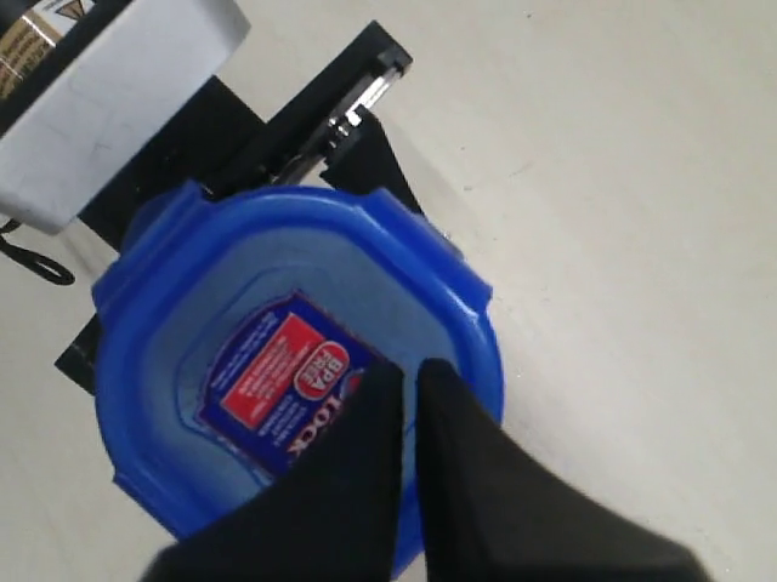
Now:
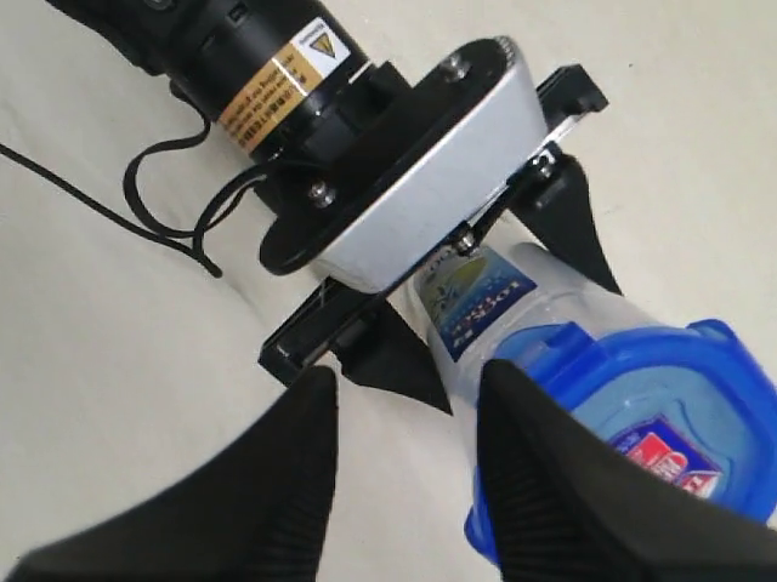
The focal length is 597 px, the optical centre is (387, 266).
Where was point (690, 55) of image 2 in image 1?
out of view
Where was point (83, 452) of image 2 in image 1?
out of view
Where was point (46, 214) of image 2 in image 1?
out of view
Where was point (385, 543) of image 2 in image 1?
hidden
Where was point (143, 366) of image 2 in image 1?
[45, 375]
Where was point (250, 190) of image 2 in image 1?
hidden
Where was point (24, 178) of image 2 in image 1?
out of view
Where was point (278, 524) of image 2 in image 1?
on the gripper
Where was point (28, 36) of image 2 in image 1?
out of view
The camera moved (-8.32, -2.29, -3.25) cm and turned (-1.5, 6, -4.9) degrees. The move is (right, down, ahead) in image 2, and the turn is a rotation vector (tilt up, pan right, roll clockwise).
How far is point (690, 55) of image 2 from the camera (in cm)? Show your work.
Same point in image 1: out of view, so can't triangulate
Depth by eye ≈ 35.0 cm
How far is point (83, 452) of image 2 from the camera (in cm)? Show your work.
Same point in image 1: out of view, so can't triangulate
Depth by eye ≈ 33.1 cm
